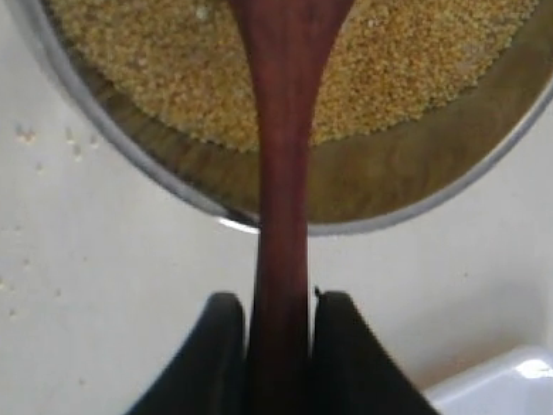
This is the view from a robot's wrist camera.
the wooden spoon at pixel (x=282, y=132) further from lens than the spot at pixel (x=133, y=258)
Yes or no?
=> no
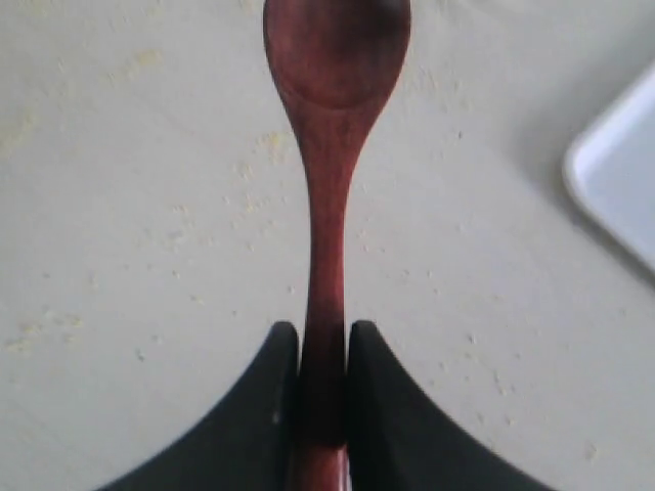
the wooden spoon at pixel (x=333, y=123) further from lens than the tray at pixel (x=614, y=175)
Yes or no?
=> no
